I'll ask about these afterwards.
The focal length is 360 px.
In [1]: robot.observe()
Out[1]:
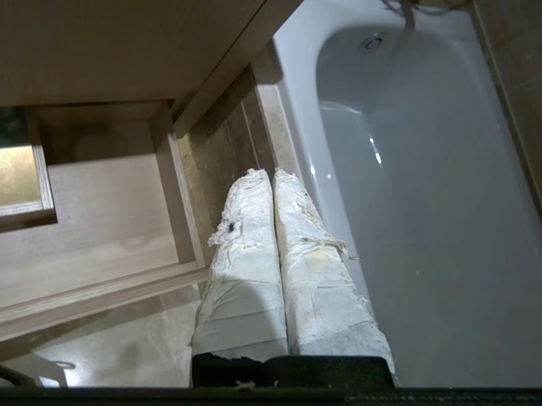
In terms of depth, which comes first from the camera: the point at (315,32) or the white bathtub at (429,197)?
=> the point at (315,32)
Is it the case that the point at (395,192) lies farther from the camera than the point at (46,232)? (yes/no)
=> yes
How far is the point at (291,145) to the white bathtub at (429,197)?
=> about 62.8 cm
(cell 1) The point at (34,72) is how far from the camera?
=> about 48.9 cm
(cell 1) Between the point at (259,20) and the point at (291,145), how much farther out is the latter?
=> about 18.8 cm
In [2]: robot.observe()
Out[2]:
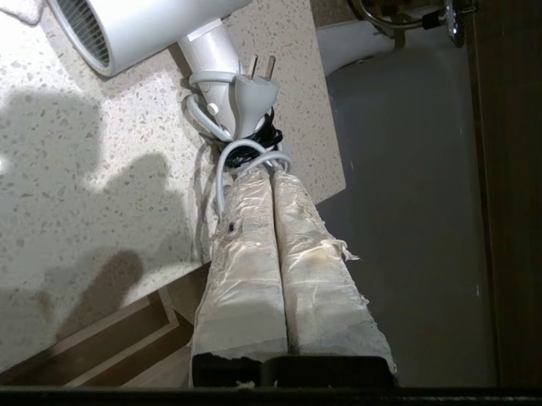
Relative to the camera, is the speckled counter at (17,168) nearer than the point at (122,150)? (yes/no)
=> yes
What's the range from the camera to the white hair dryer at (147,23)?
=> about 20.8 cm
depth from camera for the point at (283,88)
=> about 33.5 cm
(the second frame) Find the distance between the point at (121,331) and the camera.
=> about 78.2 cm
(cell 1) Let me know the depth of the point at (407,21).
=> about 91.5 cm
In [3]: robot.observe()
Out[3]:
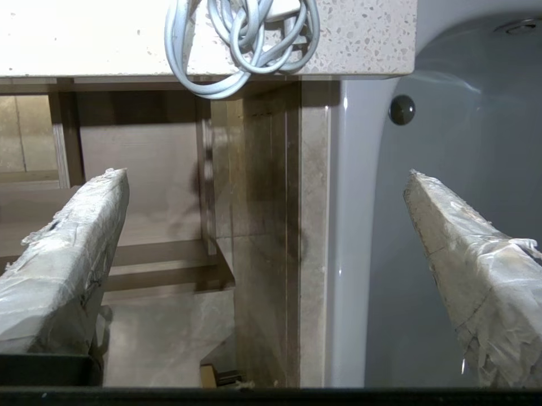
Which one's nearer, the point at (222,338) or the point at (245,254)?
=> the point at (245,254)
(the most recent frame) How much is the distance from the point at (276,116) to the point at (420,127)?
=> about 47.4 cm
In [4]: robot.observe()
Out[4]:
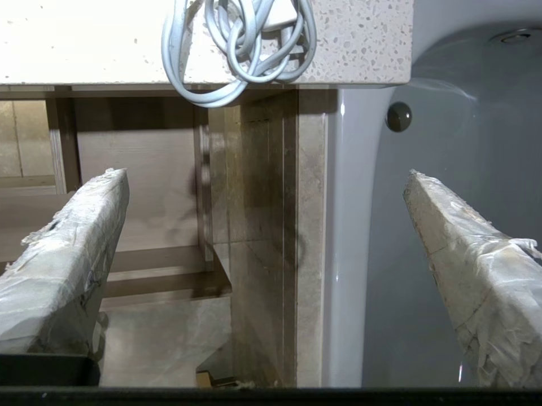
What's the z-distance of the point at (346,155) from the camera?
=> about 55.8 cm
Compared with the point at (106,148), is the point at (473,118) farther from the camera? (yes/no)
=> yes
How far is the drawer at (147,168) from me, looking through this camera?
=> about 78.5 cm
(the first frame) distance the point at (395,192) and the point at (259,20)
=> about 85.9 cm
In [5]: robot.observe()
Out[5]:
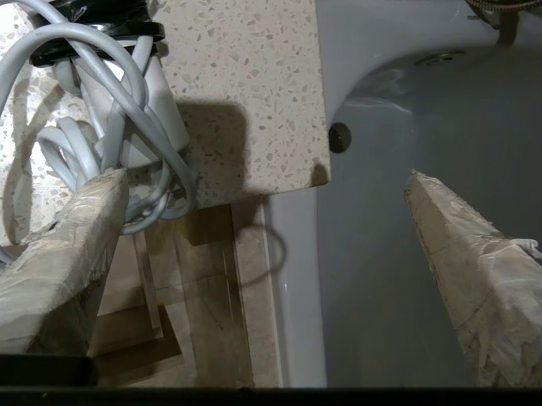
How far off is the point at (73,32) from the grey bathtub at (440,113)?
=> about 90.5 cm
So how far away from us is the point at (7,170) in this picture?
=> about 16.1 cm
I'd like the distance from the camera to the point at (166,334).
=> about 68.6 cm
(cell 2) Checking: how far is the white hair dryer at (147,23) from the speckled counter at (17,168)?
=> about 11.9 cm
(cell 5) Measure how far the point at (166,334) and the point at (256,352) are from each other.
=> about 23.1 cm
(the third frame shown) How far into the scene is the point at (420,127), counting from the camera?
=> about 94.5 cm
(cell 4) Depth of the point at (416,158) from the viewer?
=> about 96.0 cm
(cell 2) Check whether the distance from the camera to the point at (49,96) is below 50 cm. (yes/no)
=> yes
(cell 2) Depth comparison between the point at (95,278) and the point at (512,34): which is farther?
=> the point at (512,34)
